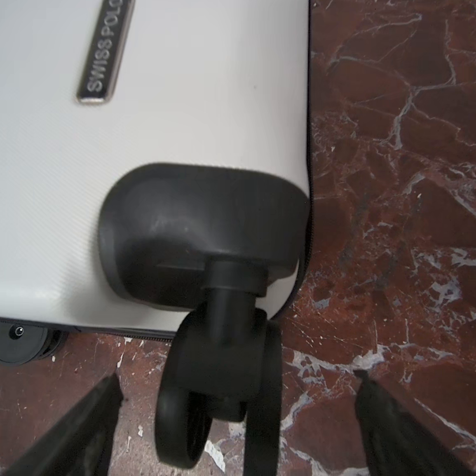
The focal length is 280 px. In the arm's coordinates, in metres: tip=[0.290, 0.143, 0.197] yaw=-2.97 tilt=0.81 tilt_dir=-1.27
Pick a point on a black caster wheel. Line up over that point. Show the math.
Black caster wheel: at (19, 344)
Going straight down, the gripper lands at: (257, 353)
Offset right in the picture: about -0.220 m
Offset up in the picture: about 0.009 m
Picture right, in the arm's axes = (cos(yaw), sin(yaw)) = (cos(-2.97), sin(-2.97)) = (-0.985, -0.171)
Picture up, in the arm's axes = (-sin(yaw), cos(yaw)) = (0.171, -0.985)
Move = offset right * picture right + offset up * picture up = -0.220 * (-0.985, -0.171) + 0.009 * (0.171, -0.985) = (0.218, 0.029) m
Goal = tip + move = (0.290, 0.143) + (0.218, 0.029) = (0.508, 0.172) m
Length of the move = sqrt(0.218^2 + 0.029^2) = 0.220 m
Already lined up (within 0.02 m)? 0.220 >= 0.02, so no
